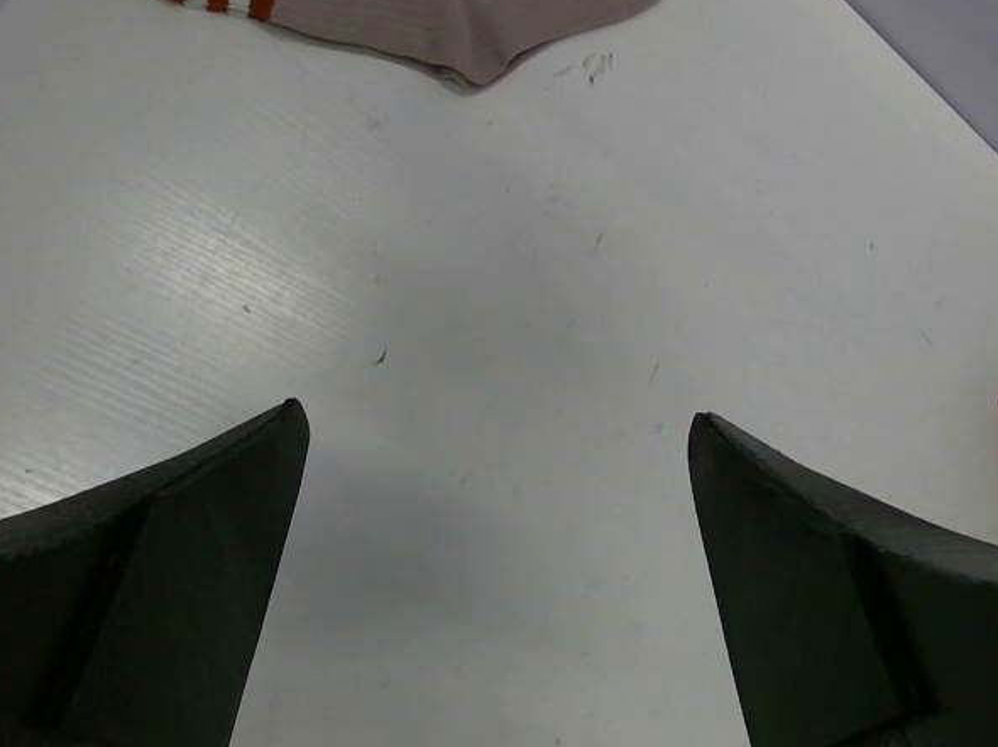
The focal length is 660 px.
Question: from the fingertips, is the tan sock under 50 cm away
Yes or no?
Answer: yes

